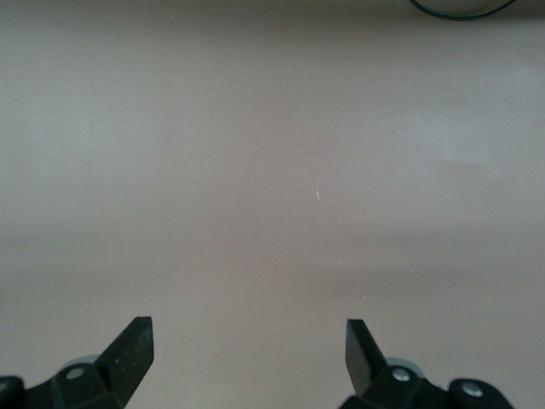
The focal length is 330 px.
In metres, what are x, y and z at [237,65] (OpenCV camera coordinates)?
(-0.061, -0.227, 0.531)

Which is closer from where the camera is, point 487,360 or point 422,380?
point 422,380

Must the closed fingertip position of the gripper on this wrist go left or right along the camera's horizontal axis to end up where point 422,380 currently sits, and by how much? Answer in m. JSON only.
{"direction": "right", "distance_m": 0.057}

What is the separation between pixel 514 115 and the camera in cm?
56.2

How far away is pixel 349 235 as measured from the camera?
22.28 inches

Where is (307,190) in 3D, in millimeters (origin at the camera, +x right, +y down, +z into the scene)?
(56, -26, 556)

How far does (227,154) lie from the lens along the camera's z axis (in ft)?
1.783

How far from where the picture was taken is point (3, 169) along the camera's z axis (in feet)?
1.726

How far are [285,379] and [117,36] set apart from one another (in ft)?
2.095

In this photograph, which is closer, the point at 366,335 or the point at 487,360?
the point at 366,335

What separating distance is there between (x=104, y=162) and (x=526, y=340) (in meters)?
0.807

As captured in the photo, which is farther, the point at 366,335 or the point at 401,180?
the point at 401,180

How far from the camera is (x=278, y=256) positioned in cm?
56.3

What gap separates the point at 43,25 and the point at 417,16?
23.56 inches

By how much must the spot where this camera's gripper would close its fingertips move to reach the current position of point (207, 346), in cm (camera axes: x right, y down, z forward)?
(-10.6, 18.4, 40.5)

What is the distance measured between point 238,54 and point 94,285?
452mm

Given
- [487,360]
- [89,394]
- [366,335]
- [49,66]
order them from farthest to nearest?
[487,360], [49,66], [366,335], [89,394]

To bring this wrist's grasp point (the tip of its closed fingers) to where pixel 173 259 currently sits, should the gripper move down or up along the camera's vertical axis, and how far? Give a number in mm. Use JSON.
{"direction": "down", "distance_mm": 31}

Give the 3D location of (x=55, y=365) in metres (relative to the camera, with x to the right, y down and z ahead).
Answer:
(-0.374, 0.272, 0.558)

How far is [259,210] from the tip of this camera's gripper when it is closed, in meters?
0.394

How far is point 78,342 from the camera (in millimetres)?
557

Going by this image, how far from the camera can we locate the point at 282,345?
0.575m

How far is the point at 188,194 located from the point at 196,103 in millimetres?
149

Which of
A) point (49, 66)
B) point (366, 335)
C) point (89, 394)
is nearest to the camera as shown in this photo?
point (89, 394)

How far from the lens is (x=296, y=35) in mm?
531

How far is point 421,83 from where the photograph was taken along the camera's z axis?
0.549 metres

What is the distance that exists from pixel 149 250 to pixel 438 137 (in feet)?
1.723
